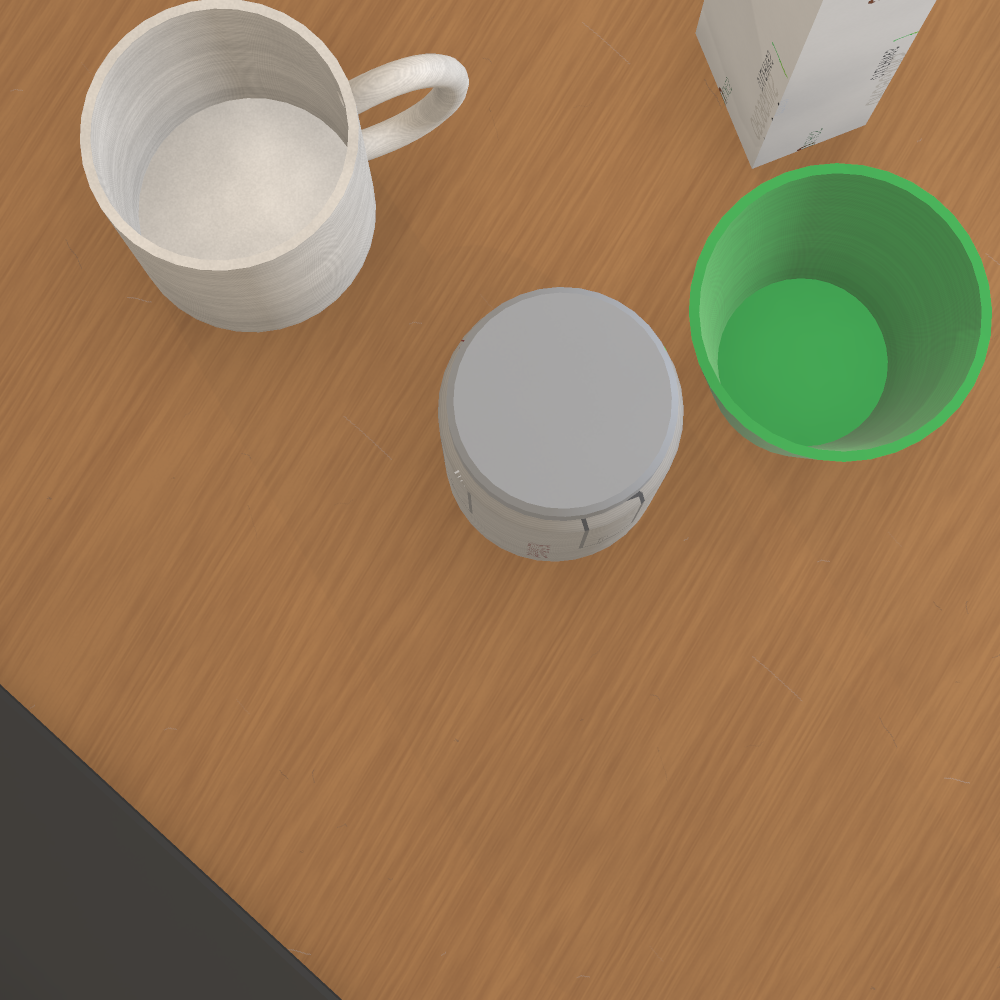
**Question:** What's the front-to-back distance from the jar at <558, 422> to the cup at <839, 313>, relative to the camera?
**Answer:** 11.7 centimetres

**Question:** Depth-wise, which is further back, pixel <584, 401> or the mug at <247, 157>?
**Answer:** the mug at <247, 157>

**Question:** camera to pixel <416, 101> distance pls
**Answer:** 77.6 centimetres

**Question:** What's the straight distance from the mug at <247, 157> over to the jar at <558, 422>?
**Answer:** 18.2 centimetres

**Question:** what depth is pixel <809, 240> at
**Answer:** 73.3 centimetres

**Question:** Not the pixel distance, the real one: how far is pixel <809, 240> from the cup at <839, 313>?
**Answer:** 4.0 centimetres

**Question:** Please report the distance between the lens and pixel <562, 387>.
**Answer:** 64.8 centimetres

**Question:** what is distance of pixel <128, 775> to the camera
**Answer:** 75.1 centimetres

